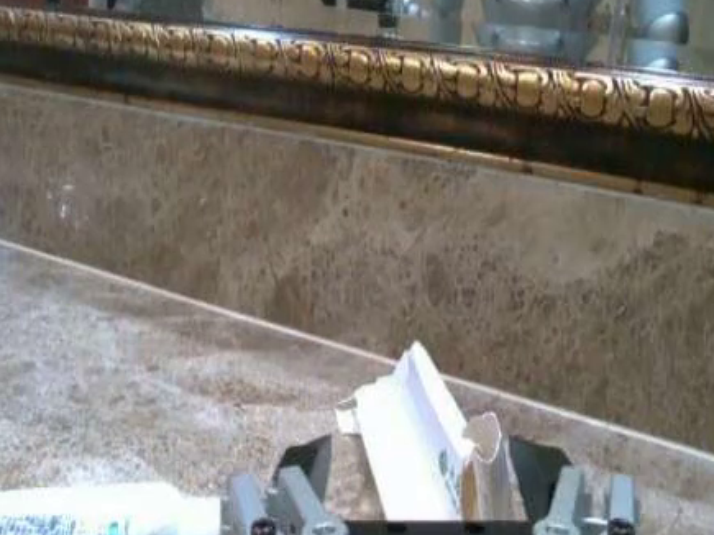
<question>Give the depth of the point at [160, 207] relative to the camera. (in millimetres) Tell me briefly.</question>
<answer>Seen from the camera, the point at [160, 207] lies at a depth of 486 mm.</answer>
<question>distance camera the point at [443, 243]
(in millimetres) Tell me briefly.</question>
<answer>The camera sees the point at [443, 243] at a depth of 387 mm.</answer>
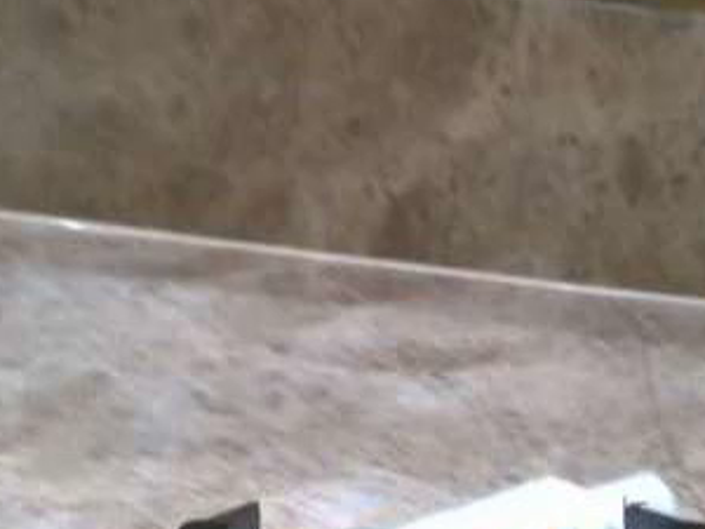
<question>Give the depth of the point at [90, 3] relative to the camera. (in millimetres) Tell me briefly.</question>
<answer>Seen from the camera, the point at [90, 3] lies at a depth of 438 mm.</answer>
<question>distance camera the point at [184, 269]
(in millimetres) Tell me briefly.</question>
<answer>The camera sees the point at [184, 269] at a depth of 433 mm.</answer>
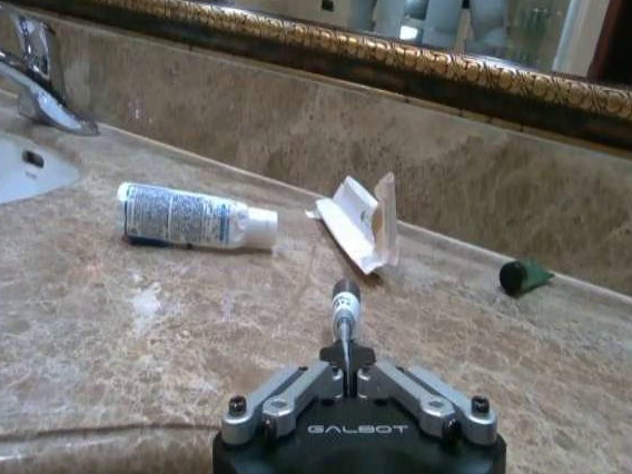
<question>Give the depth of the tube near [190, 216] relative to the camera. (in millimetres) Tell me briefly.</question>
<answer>Seen from the camera, the tube near [190, 216] lies at a depth of 324 mm.</answer>
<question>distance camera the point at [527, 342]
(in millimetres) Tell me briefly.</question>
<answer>The camera sees the point at [527, 342] at a depth of 311 mm.</answer>
